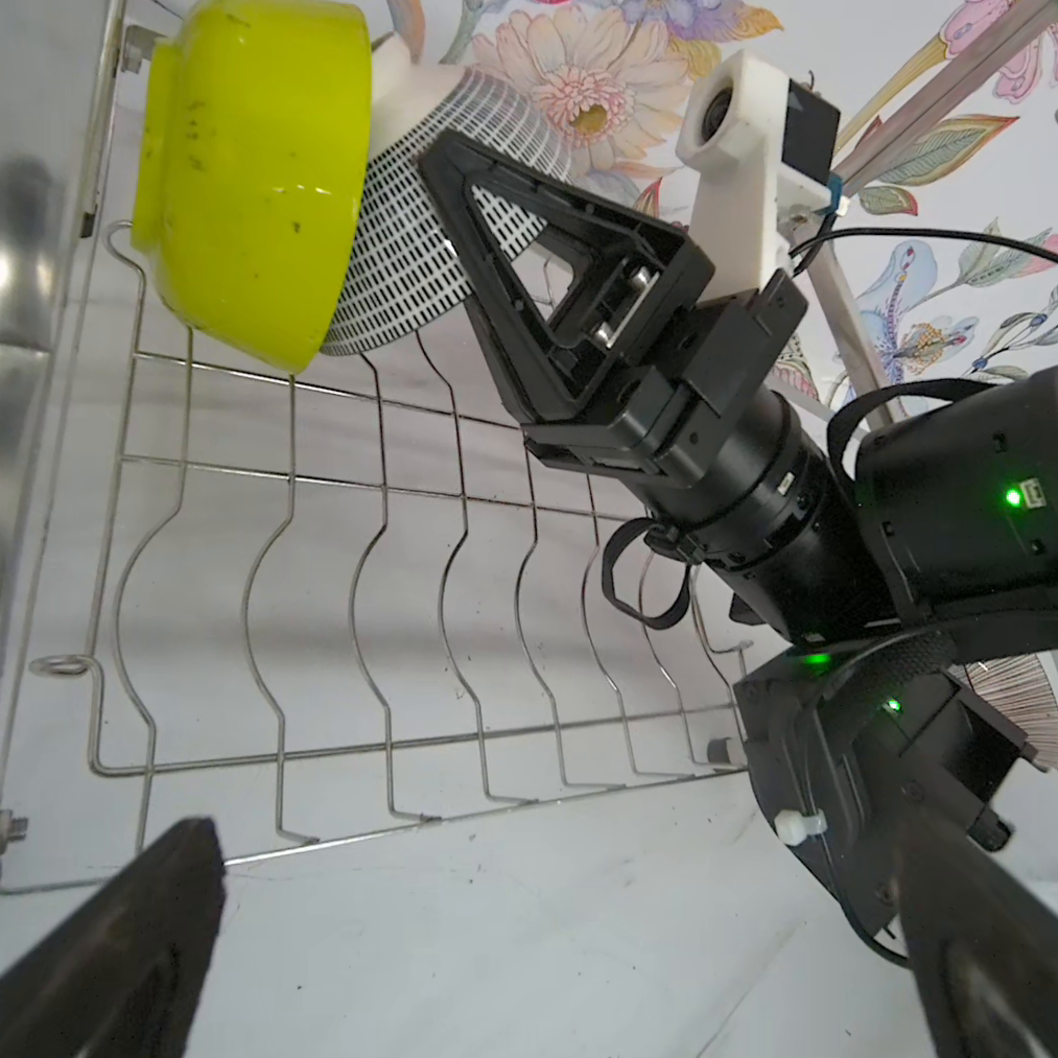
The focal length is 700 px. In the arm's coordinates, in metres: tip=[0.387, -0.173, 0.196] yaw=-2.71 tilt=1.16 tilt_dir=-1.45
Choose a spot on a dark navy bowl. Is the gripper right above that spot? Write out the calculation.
Dark navy bowl: pixel (417, 212)
Spot straight below the gripper: (221, 932)
Offset right in the image ≈ -0.019 m (measured in the arm's xy plane; from this camera angle, the point appears right of the landing spot)
Offset up in the image ≈ 0.160 m
Image right, in the arm's axes = (cos(yaw), sin(yaw)) = (cos(-2.71), sin(-2.71)) = (-0.908, -0.418)
Image up, in the arm's axes = (-sin(yaw), cos(yaw)) = (0.418, -0.908)
Move = offset right · image right + offset up · image up = -0.019 · (-0.908, -0.418) + 0.160 · (0.418, -0.908) = (0.084, -0.137) m
New position = tip + move = (0.387, -0.173) + (0.084, -0.137) = (0.471, -0.310) m
Distance to move = √(0.084² + (-0.137)²) = 0.161 m
Lined up (within 0.02 m)? 0.161 ≥ 0.02, so no
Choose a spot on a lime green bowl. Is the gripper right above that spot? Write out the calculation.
Lime green bowl: pixel (247, 177)
Spot straight below the gripper: (221, 932)
Offset right in the image ≈ -0.062 m (measured in the arm's xy plane; from this camera angle, the point appears right of the landing spot)
Offset up in the image ≈ 0.154 m
Image right, in the arm's axes = (cos(yaw), sin(yaw)) = (cos(-2.71), sin(-2.71)) = (-0.908, -0.418)
Image up, in the arm's axes = (-sin(yaw), cos(yaw)) = (0.418, -0.908)
Move = offset right · image right + offset up · image up = -0.062 · (-0.908, -0.418) + 0.154 · (0.418, -0.908) = (0.121, -0.114) m
New position = tip + move = (0.387, -0.173) + (0.121, -0.114) = (0.508, -0.287) m
Distance to move = √(0.121² + (-0.114)²) = 0.166 m
Lined up (within 0.02 m)? 0.166 ≥ 0.02, so no
